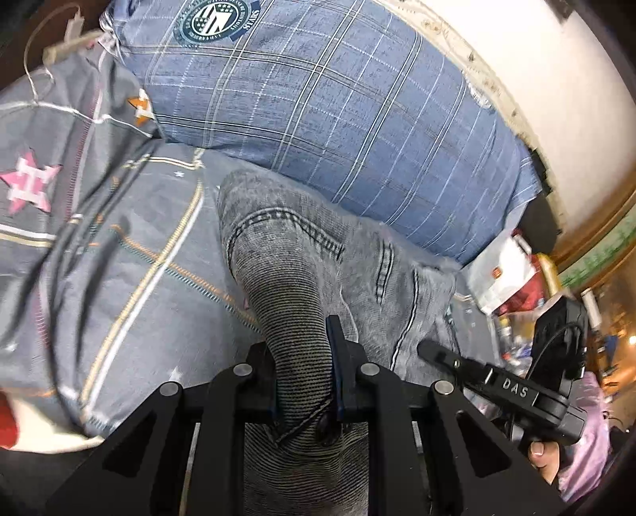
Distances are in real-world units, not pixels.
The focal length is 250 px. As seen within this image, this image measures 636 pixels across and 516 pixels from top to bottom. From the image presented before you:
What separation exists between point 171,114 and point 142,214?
234 mm

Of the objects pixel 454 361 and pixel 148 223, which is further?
pixel 148 223

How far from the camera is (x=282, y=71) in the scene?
34.3cm

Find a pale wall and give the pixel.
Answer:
(536, 59)

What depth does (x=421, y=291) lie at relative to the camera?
6.93 inches

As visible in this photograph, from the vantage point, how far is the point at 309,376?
83 millimetres

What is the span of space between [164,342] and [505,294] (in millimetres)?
809

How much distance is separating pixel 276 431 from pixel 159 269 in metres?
0.232

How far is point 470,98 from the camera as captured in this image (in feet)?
1.312

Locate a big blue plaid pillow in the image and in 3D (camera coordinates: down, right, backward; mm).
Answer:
(338, 119), at (-270, 57, -411)

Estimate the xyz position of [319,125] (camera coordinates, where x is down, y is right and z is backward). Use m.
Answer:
(-0.255, 0.021, -0.414)

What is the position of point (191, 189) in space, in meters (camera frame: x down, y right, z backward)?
(-0.103, -0.170, -0.319)

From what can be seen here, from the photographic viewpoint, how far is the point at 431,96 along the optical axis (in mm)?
397

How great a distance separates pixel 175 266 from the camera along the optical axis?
248 mm

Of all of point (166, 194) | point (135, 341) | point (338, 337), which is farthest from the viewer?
point (166, 194)

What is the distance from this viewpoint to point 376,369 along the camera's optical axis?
3.03 inches

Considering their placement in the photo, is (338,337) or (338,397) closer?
(338,397)

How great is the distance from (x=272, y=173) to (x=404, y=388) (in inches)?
17.74

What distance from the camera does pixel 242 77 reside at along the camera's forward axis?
1.104ft
